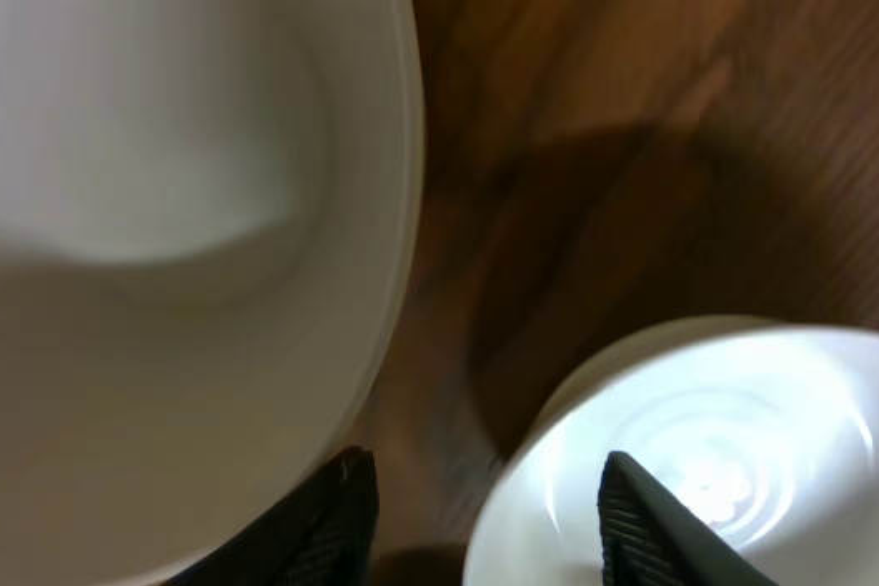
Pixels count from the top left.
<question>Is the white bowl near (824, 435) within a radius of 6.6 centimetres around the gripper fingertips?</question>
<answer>no</answer>
